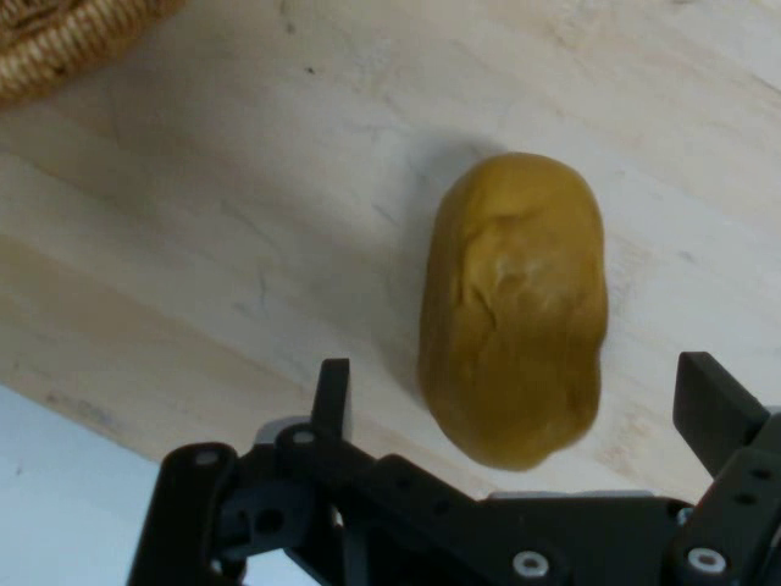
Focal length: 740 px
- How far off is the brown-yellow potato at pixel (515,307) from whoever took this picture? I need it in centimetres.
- 20 centimetres
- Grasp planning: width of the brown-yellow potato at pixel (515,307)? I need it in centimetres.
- 6 centimetres
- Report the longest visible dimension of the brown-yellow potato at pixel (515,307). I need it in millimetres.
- 90 millimetres
